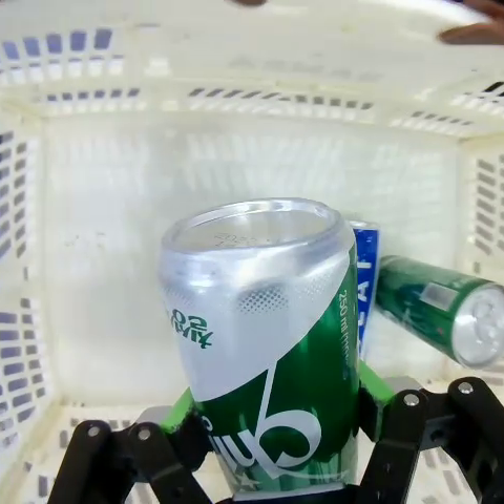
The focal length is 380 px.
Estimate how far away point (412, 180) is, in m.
0.314
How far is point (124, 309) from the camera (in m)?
0.276
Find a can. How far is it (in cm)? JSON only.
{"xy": [259, 273], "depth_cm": 8.5}
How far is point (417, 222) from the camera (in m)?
0.321
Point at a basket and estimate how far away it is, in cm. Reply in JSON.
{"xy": [450, 125], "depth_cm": 27.0}
